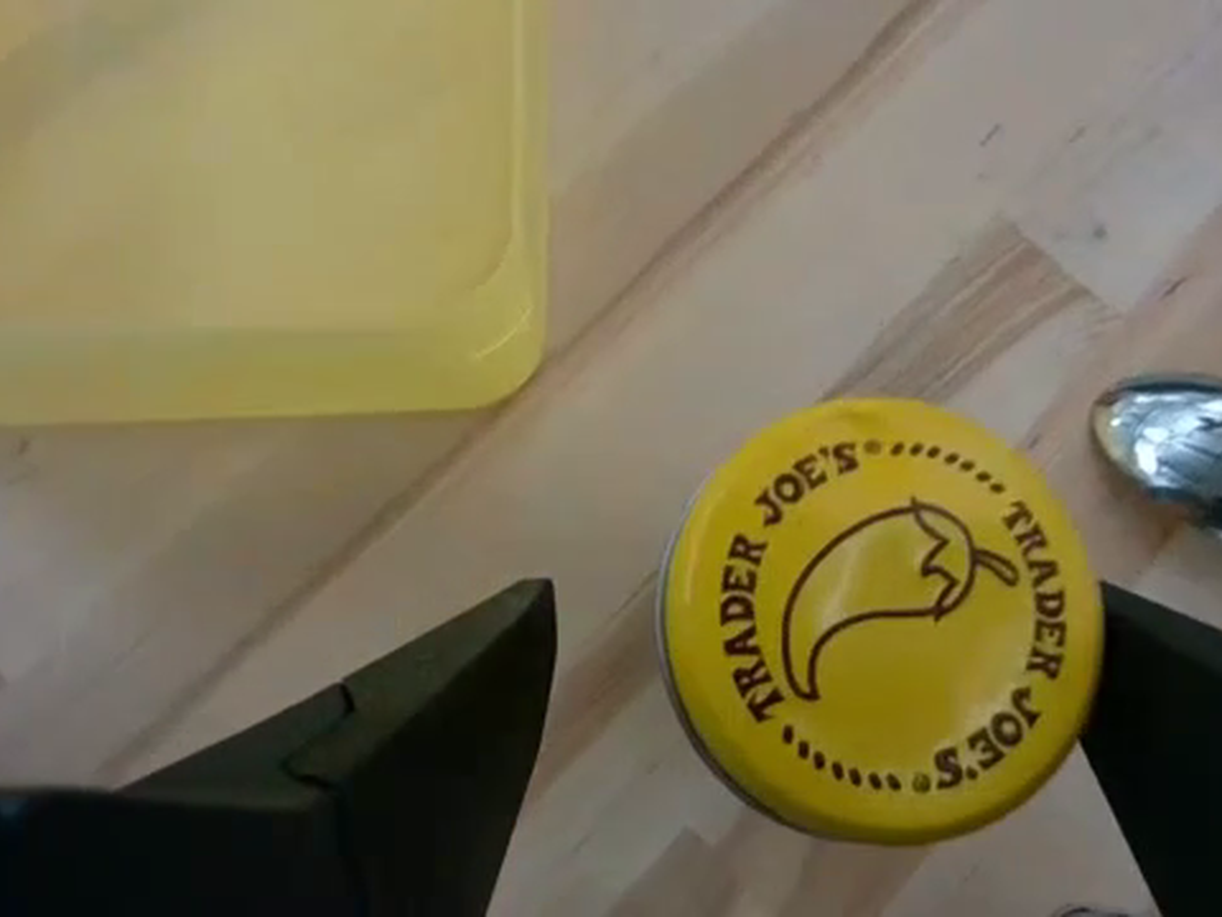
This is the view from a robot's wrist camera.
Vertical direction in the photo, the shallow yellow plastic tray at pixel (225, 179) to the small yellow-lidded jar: down.
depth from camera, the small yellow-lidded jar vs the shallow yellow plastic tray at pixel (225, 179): closer
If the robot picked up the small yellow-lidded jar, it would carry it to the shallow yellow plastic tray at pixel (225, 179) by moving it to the left in the frame.
